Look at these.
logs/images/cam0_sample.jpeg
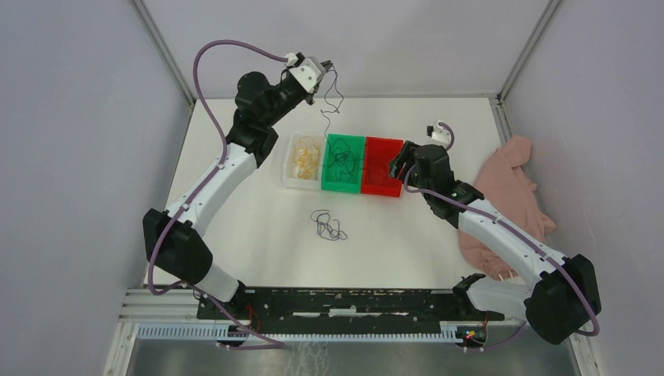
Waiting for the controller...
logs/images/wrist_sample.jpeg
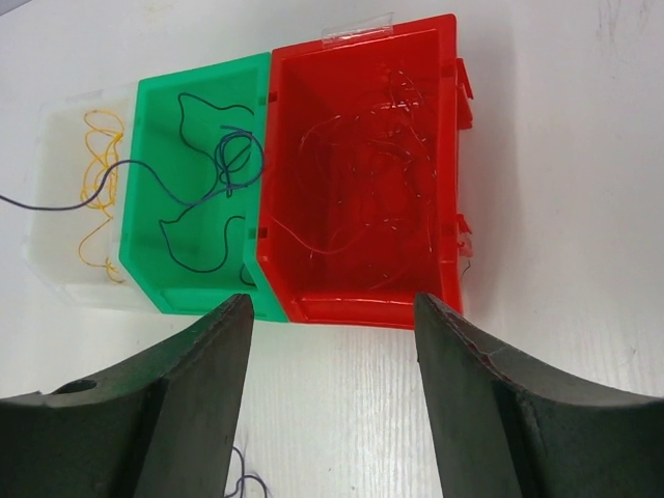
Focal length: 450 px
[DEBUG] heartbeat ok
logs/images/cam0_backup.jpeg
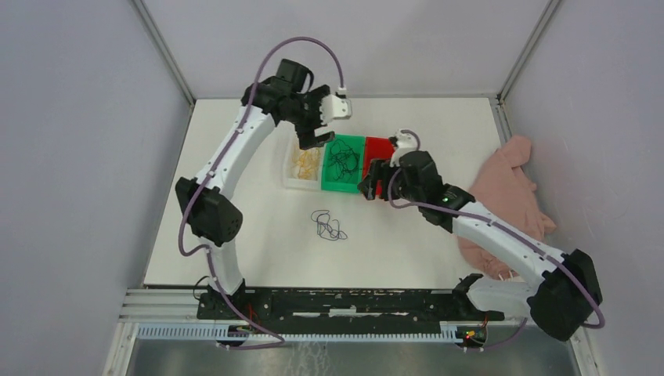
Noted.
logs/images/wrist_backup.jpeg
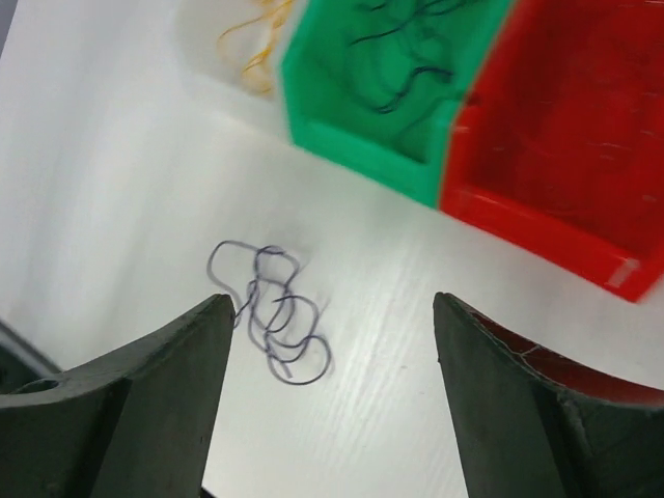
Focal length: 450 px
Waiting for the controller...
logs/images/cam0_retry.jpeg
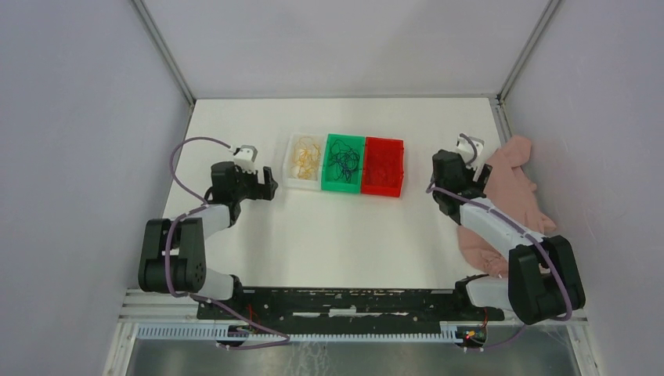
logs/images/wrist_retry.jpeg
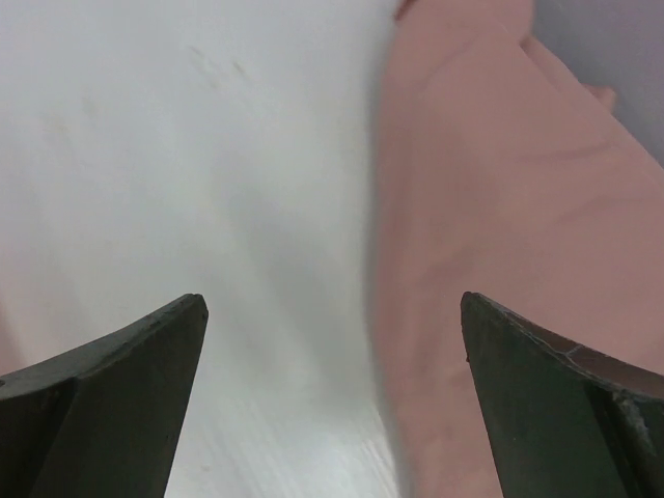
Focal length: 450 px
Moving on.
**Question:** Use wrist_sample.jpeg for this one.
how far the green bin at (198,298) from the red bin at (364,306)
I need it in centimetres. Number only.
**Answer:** 13.5

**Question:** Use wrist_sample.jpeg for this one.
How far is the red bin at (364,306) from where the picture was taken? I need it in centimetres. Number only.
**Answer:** 28.1

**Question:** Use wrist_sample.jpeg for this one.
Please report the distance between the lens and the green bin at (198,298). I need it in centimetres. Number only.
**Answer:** 34.0

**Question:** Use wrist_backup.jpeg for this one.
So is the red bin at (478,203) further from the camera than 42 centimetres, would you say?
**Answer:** No

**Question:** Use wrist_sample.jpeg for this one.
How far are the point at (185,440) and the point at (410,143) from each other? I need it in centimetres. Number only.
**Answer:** 27.7

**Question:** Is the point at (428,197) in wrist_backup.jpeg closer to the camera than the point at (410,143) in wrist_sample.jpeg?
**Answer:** Yes

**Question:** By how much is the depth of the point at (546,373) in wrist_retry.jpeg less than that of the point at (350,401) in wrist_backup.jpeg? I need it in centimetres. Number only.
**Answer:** 23.6

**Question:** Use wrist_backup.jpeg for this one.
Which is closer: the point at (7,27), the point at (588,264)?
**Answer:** point at (588,264)

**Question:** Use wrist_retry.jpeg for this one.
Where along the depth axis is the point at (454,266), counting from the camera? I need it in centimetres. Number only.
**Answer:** 23.0

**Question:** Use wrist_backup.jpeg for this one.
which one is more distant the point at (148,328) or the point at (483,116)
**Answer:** point at (148,328)

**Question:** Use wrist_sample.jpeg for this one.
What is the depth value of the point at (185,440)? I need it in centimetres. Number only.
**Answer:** 8.5

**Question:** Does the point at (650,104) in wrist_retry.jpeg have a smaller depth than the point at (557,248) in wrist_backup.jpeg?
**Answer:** No

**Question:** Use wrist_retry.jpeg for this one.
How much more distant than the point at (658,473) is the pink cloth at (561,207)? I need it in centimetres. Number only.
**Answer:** 17.4

